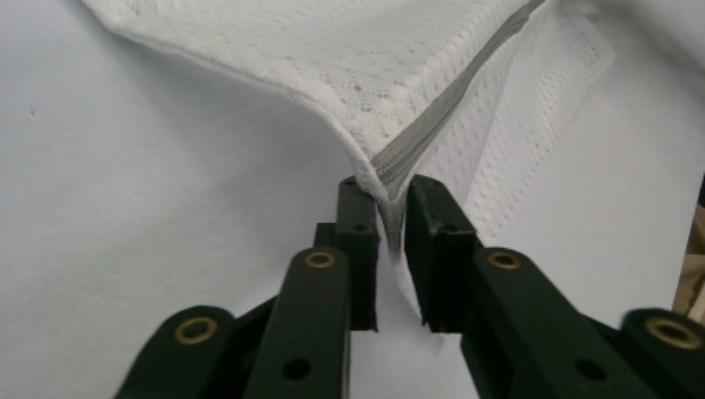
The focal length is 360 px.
**Question:** In this photo, does the surface at (456, 250) lie less than 38 millimeters from the point the shot was taken from?
**Answer:** no

**Question:** Tell me the depth offset from the surface at (404, 351) to the surface at (554, 150).
**Answer:** It's 75 millimeters deeper.

**Question:** The surface at (223, 97) is how far from the camera?
**Answer:** Approximately 134 millimeters.

